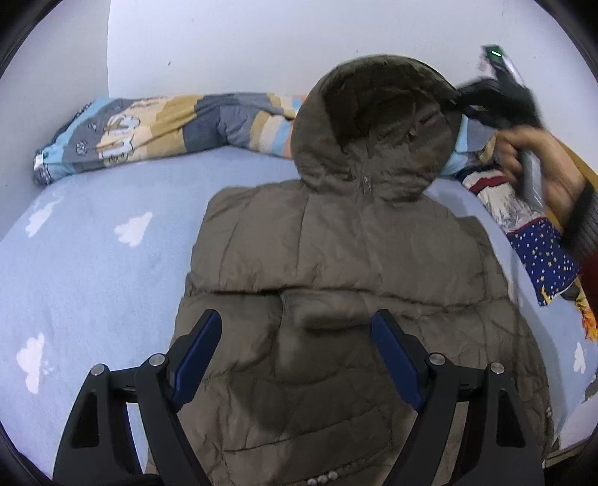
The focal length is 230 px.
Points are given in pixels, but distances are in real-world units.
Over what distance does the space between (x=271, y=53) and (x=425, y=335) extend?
103.7 centimetres

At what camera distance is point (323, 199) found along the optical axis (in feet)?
0.989

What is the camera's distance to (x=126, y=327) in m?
0.201

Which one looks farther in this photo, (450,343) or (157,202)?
(157,202)

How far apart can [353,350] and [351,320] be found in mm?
29

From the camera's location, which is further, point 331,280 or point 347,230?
point 347,230

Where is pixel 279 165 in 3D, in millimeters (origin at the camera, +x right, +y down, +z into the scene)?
(-43, -199, 512)

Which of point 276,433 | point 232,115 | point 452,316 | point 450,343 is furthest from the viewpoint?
point 232,115

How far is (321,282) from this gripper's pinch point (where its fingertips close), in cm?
8.2

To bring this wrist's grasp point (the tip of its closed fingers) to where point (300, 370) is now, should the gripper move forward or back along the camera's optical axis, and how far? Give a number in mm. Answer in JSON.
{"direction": "forward", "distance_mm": 54}

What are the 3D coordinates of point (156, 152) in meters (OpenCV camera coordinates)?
(-0.364, -0.251, 0.473)

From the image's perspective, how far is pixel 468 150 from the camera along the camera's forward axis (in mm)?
531

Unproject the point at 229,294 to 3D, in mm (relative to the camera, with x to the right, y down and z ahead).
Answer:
(-69, 45, 223)

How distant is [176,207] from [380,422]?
421 millimetres

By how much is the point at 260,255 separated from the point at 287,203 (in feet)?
0.300

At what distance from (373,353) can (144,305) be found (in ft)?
0.849

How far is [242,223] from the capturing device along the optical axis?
0.253 m

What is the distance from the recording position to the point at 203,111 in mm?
465

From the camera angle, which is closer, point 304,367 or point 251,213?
point 304,367

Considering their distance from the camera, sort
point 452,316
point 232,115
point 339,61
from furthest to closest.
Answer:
point 339,61, point 232,115, point 452,316

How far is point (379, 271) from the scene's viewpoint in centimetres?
21.5

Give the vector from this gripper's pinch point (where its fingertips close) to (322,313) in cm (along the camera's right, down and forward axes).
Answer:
(2.3, 2.2, 7.2)

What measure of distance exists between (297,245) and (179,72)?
1015mm

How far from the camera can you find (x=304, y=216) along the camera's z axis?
10.30 inches

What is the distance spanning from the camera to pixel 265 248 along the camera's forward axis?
22.3cm

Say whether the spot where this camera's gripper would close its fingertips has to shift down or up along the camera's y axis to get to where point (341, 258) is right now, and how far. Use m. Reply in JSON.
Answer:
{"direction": "up", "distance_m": 0.027}

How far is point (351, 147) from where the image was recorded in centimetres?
37.1
